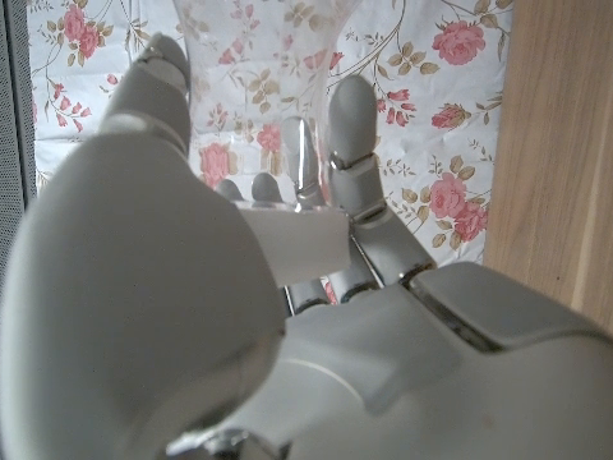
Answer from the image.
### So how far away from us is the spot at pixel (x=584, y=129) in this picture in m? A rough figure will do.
0.31 m

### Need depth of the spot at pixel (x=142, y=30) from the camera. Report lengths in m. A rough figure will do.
0.49 m

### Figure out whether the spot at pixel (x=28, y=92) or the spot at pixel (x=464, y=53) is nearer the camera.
The spot at pixel (x=464, y=53)

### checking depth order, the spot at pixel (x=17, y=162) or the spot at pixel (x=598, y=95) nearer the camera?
The spot at pixel (x=598, y=95)

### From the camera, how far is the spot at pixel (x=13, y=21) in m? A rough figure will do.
1.02 m

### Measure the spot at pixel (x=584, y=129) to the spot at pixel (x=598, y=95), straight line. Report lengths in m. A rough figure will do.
0.03 m

